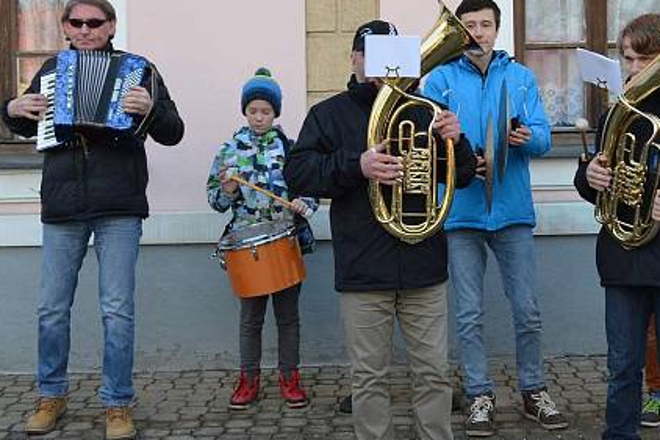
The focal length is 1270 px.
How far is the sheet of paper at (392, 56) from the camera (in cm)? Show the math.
Edge pixels: (363, 57), (420, 57)
Real size ≈ 21.8 cm
Size in pixels = 420 − 363 = 57 px
Distance = focal length × real size / size in pixels = 1270 × 21.8 / 57 = 485.7 cm
